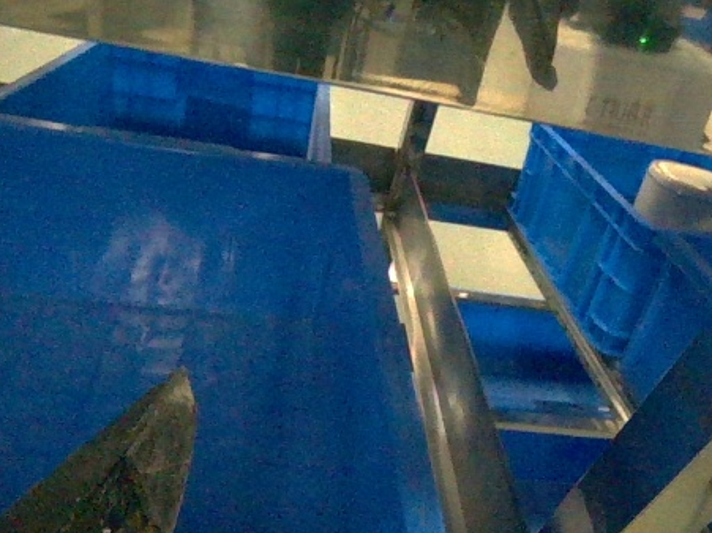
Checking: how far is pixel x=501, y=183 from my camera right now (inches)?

Pixel x=501, y=183 sits about 42.0 in away.

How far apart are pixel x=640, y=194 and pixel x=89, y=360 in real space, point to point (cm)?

About 78.2 cm, straight-line.

